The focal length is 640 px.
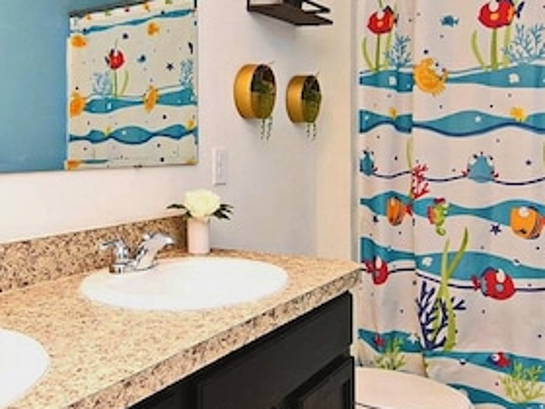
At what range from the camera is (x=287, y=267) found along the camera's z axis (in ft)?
5.14

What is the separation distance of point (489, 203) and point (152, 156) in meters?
1.40

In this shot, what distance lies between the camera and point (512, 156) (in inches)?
98.1

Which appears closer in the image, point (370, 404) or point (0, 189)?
point (0, 189)

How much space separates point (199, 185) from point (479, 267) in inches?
48.5

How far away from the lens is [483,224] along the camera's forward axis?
256cm

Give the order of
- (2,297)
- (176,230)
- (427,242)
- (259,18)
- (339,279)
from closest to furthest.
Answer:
1. (2,297)
2. (339,279)
3. (176,230)
4. (259,18)
5. (427,242)

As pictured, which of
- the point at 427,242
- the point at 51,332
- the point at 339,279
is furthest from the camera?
the point at 427,242

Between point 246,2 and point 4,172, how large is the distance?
1.13 metres

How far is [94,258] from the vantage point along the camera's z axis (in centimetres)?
148

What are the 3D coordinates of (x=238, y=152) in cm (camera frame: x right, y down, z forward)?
(-12, -17, 210)

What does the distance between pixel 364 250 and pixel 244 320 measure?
5.43 feet

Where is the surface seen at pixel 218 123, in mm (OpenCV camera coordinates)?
(-174, -255, 1989)

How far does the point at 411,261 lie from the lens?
2665 mm

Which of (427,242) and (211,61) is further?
(427,242)

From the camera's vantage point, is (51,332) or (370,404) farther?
(370,404)

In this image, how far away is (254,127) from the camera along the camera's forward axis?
7.17 ft

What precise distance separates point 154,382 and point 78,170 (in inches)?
28.4

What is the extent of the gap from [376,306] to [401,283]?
15cm

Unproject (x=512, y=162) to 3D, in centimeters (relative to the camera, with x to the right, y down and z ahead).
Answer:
(86, -16, 249)

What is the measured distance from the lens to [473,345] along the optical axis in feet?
8.63

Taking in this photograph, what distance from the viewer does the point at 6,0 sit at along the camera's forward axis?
1.26 m

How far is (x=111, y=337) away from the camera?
984 millimetres
